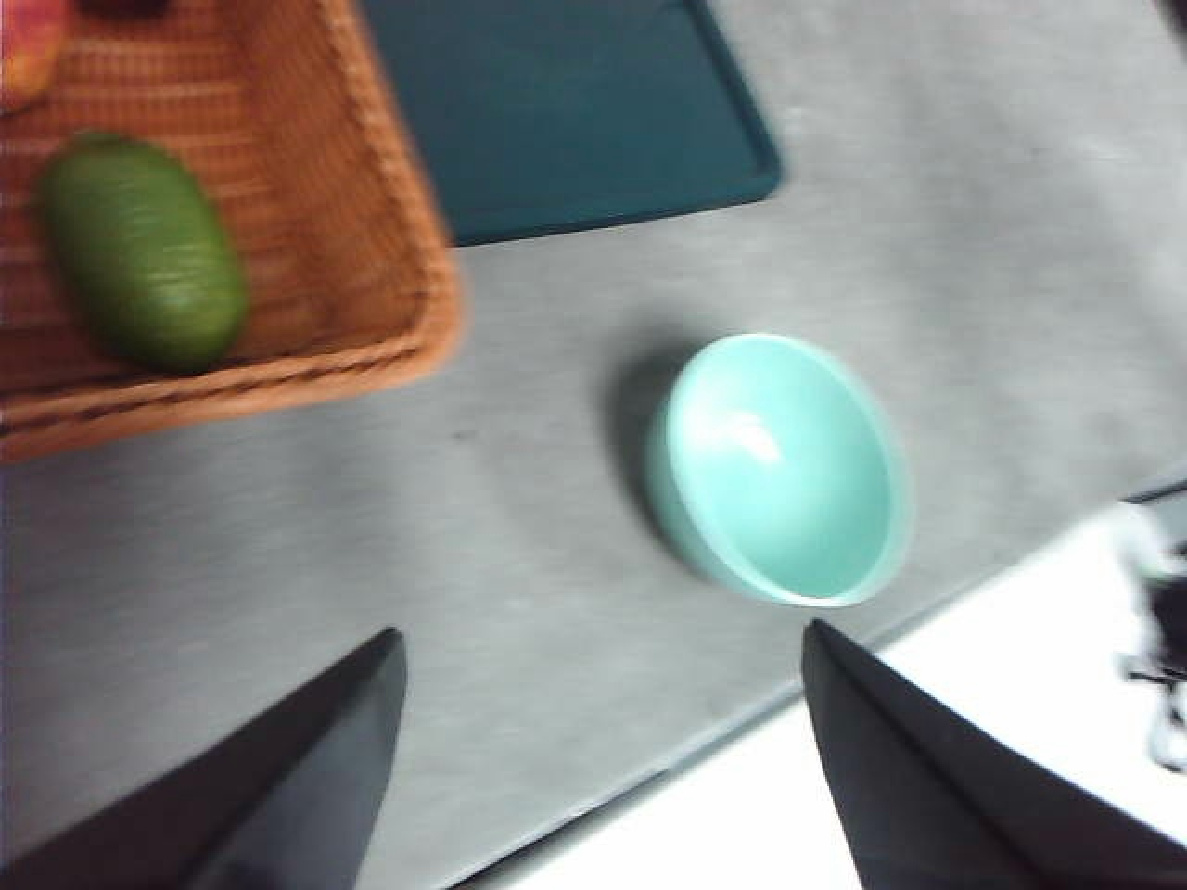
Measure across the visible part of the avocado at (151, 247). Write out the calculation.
True size ≈ 5.1 cm
Edge pixels: (67, 292), (218, 213)
Apparent size = √((218 - 67)² + (292 - 213)²) = 170 px
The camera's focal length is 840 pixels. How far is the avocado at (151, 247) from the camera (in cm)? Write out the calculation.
Depth = focal length · true size / apparent size = 840 · 5.1 / 170 = 25.2 cm
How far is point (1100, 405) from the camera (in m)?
0.57
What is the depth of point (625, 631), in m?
0.35
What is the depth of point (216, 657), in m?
0.28
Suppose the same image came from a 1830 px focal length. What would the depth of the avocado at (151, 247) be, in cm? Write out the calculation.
Depth = focal length · true size / apparent size = 1830 · 5.1 / 170 = 54.9 cm
